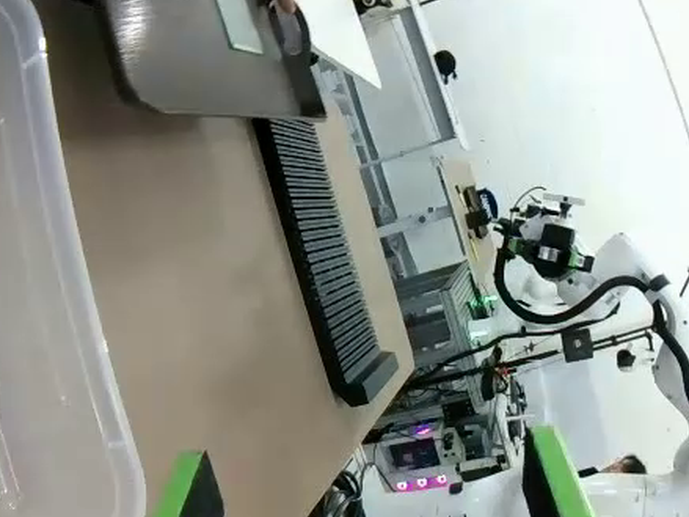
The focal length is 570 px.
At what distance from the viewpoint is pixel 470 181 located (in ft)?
9.928

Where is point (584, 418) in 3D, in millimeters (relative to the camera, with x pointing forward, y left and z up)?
(2524, -1171, -769)

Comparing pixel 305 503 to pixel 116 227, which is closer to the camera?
pixel 116 227

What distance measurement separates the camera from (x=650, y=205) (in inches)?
154.07

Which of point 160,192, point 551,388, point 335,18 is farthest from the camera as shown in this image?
point 551,388

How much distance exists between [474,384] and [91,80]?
2494mm

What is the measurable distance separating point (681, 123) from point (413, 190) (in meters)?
2.176

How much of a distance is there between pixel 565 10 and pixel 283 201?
396.7 cm

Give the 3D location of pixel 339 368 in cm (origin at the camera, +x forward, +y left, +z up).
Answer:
(77.2, 0.7, -15.1)

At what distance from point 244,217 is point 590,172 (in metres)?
3.938

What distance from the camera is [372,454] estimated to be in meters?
2.958

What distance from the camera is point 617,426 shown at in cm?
430.4

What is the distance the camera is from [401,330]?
1111 mm

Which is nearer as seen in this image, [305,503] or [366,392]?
[305,503]

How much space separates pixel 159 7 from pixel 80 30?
0.086 meters

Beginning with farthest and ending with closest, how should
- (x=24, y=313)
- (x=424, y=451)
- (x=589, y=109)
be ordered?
(x=589, y=109) > (x=424, y=451) > (x=24, y=313)

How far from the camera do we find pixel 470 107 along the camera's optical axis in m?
4.219

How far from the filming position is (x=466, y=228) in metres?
2.625

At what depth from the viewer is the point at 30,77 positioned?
287 mm

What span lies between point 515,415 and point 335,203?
2242 millimetres

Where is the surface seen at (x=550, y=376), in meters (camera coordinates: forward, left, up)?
(2.556, -0.983, -0.555)

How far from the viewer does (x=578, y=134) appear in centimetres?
400.0

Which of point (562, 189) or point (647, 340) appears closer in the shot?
point (647, 340)
